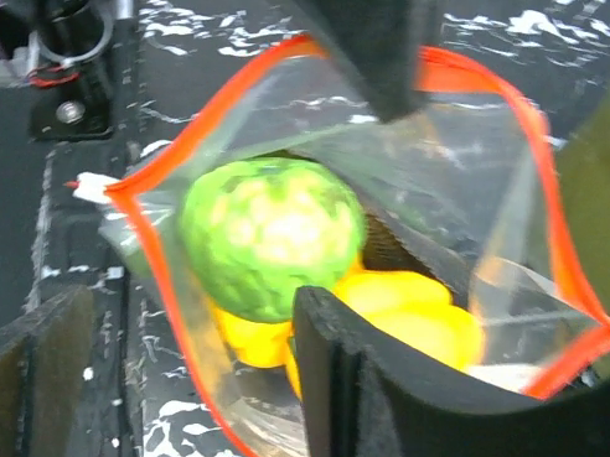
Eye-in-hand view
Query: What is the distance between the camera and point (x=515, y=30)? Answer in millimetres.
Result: 519mm
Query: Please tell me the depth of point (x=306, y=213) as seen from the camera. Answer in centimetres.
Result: 20.3cm
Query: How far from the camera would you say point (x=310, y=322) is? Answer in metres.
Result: 0.122m
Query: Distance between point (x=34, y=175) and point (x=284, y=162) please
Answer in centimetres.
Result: 28.3cm
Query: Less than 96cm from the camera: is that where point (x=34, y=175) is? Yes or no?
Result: yes
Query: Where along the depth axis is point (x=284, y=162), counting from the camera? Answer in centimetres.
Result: 21.1cm
